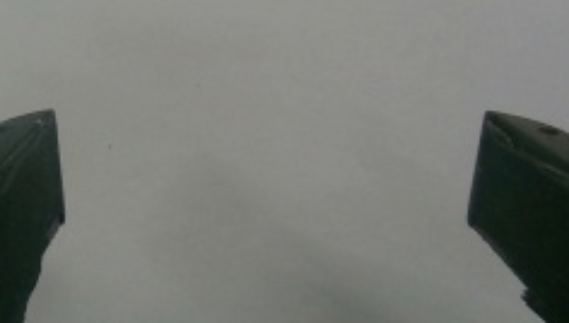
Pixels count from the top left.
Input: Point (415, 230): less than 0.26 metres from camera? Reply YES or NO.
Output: YES
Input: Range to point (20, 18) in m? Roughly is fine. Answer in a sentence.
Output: In camera coordinates, point (20, 18) has a depth of 0.16 metres.
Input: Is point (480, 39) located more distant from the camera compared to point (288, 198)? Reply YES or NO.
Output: YES
